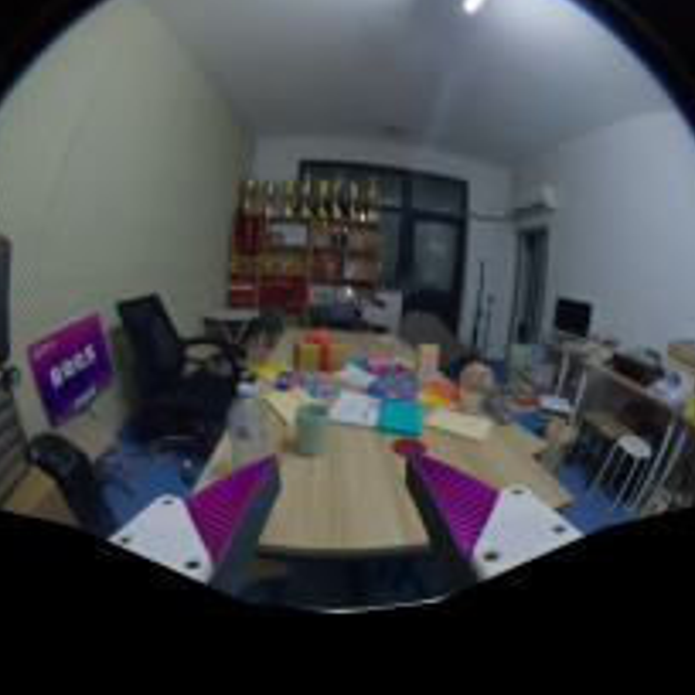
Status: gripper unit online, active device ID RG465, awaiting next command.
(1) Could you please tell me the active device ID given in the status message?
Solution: The active device ID is RG465.
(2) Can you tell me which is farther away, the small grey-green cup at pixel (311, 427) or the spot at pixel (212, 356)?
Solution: the spot at pixel (212, 356)
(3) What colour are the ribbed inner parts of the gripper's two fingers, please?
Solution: Purple
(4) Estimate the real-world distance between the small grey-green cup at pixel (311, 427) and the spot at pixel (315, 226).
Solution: 3.31 m
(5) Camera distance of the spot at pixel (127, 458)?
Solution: 1.40 m
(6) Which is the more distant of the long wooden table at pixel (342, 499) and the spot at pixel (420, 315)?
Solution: the spot at pixel (420, 315)
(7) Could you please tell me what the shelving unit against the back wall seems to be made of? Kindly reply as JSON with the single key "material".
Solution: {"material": "wood"}
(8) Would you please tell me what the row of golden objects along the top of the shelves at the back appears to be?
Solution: A row of trophies
